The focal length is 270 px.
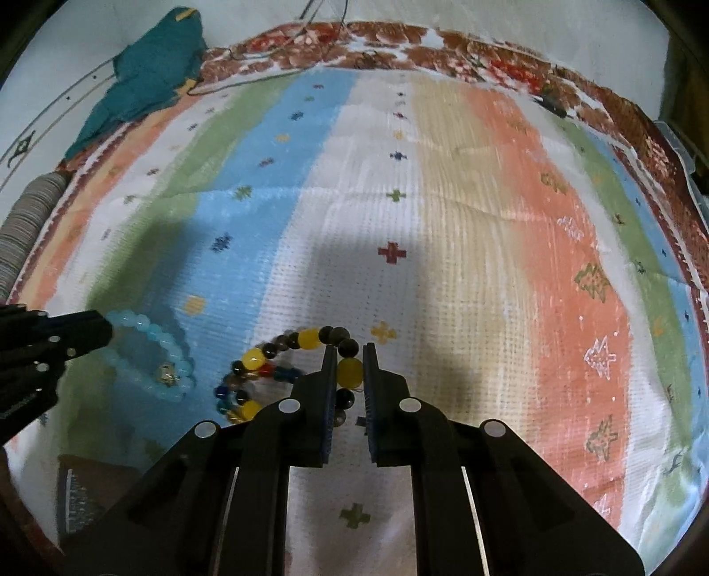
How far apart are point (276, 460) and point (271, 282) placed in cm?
14.7

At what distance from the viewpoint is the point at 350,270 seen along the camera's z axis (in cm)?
19.0

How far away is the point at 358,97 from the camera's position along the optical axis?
345mm

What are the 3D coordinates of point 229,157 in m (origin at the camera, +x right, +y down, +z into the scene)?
(-0.151, -0.159, 0.277)

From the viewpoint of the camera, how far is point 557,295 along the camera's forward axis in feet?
0.577

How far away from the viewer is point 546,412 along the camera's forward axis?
13.7 cm

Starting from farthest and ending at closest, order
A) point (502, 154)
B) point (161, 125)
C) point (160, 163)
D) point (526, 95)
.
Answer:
point (526, 95) → point (161, 125) → point (160, 163) → point (502, 154)

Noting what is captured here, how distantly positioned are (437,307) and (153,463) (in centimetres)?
23.1

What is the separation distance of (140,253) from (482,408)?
12.62 inches

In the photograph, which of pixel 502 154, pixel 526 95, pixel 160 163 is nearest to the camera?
pixel 502 154

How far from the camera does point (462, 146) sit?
0.895ft

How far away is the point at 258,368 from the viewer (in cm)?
15.3

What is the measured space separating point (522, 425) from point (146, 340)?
0.914 ft

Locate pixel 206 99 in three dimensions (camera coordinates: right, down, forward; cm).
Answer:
(-31.0, -40.1, 40.5)

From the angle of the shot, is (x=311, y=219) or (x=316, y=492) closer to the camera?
(x=316, y=492)

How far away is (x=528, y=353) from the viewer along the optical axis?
0.157 m

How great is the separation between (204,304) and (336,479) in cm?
15.2

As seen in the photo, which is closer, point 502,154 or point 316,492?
point 316,492

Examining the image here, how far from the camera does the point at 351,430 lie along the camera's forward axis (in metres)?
0.140

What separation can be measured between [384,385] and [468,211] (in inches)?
7.12

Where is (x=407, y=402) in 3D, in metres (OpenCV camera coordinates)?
(0.017, 0.036, 0.080)

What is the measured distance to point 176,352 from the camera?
16.5 cm

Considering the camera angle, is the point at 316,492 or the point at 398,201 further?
the point at 398,201
